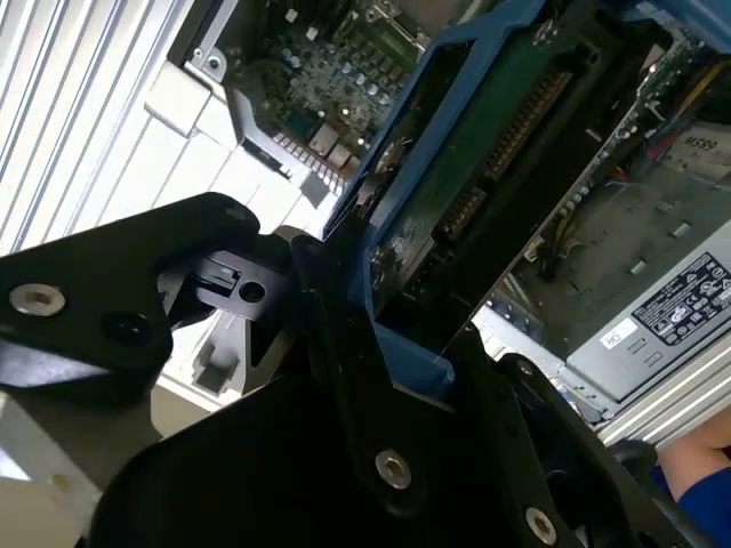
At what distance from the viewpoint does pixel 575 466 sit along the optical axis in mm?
96

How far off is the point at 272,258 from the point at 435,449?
5.6 centimetres

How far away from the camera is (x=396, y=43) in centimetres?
38.0

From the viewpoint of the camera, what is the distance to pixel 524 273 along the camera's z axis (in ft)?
1.495

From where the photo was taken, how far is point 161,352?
0.215 feet

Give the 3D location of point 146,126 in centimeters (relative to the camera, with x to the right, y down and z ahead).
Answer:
(-21.4, -14.8, 43.5)

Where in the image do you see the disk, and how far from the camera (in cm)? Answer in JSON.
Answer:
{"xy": [490, 150], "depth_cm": 10.5}

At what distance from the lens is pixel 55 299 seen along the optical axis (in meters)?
0.064

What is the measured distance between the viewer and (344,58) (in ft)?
1.267

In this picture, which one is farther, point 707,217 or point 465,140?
point 707,217

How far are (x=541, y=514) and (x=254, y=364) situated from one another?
6.6cm

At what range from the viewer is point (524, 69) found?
0.104m

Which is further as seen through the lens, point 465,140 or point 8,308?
point 465,140

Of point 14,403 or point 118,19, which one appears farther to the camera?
point 118,19

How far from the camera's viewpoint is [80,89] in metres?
0.421

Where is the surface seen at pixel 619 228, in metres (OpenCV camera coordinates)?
(0.215, -0.042, 0.380)

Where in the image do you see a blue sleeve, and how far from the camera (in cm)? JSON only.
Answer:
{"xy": [711, 506], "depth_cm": 69.1}

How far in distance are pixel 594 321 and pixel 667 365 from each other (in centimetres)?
6.8
